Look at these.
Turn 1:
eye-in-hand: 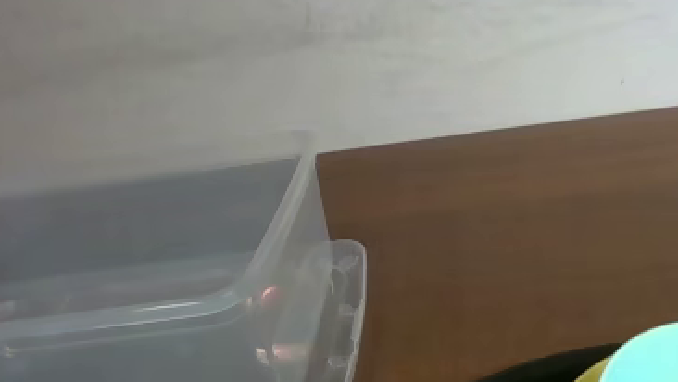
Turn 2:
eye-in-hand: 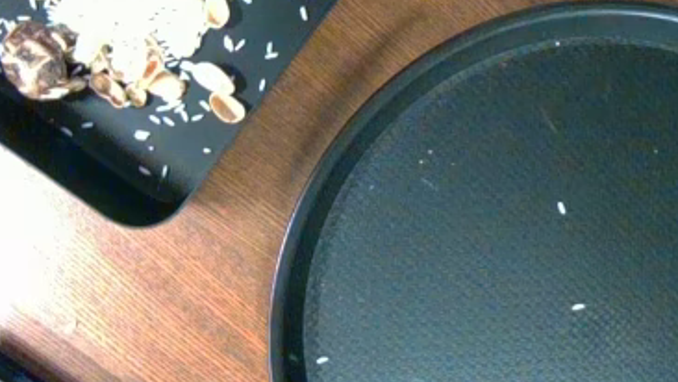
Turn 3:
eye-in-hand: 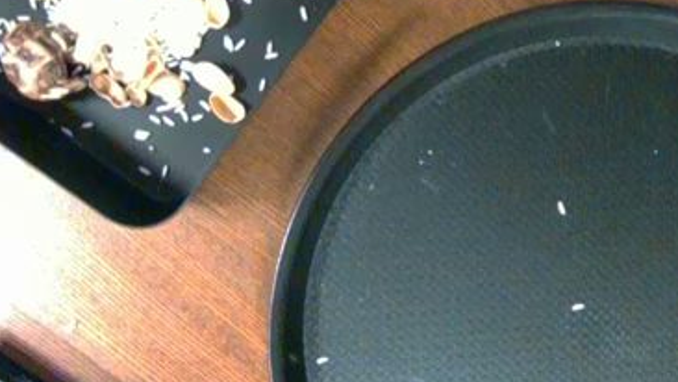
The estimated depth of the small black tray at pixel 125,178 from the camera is 340 mm.
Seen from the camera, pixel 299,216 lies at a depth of 319 mm.
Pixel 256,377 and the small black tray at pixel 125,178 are 129 mm apart.
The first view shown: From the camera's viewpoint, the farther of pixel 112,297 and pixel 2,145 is pixel 2,145.
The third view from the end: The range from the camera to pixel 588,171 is 487 mm.
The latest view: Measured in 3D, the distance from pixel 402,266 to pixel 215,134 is 122 mm.
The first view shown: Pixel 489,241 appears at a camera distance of 431 mm.
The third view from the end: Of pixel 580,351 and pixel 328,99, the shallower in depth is pixel 580,351.
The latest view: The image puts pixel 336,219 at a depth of 332 mm.
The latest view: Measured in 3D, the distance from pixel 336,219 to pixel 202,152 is 79 mm.
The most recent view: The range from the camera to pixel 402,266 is 332 mm.
